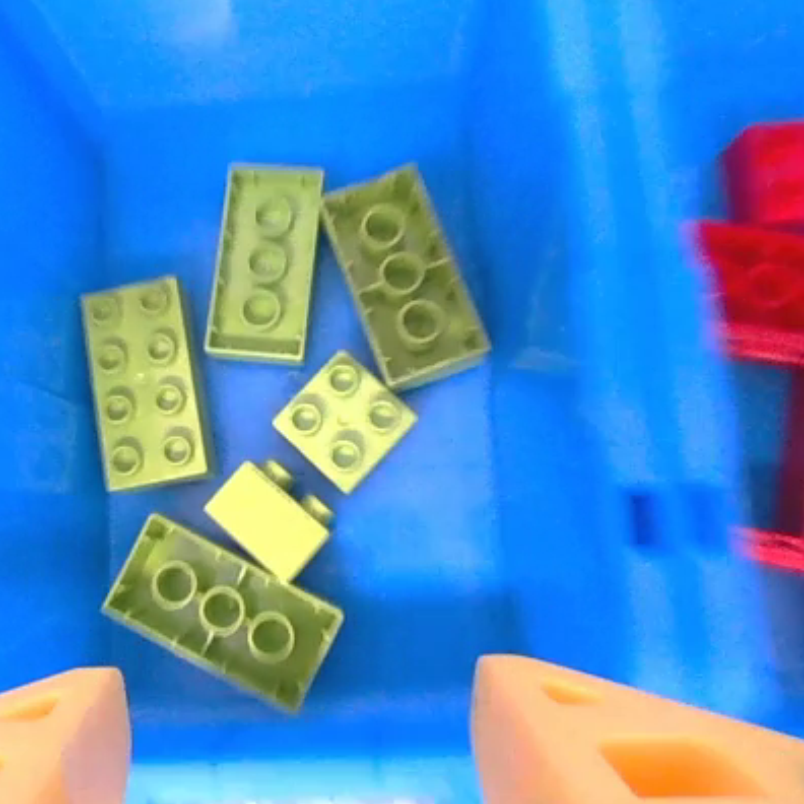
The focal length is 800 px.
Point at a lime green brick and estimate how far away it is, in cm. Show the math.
Pixel: (155, 443)
Edges: (128, 287), (161, 483)
Span in the image = √((161 - 128)² + (483 - 287)²) = 199 px
Real span ≈ 6.3 cm
Distance from the camera = focal length · real span / span in the image = 800 · 6.3 / 199 = 25.3 cm
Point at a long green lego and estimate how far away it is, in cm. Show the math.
Pixel: (195, 599)
Edges: (127, 562), (320, 665)
Span in the image = √((320 - 127)² + (665 - 562)²) = 219 px
Real span ≈ 6.4 cm
Distance from the camera = focal length · real span / span in the image = 800 · 6.4 / 219 = 23.4 cm
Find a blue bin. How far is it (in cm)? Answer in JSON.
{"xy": [19, 102], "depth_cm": 21.1}
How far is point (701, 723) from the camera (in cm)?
7.1
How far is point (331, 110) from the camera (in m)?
0.273
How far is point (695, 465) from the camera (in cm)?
13.9
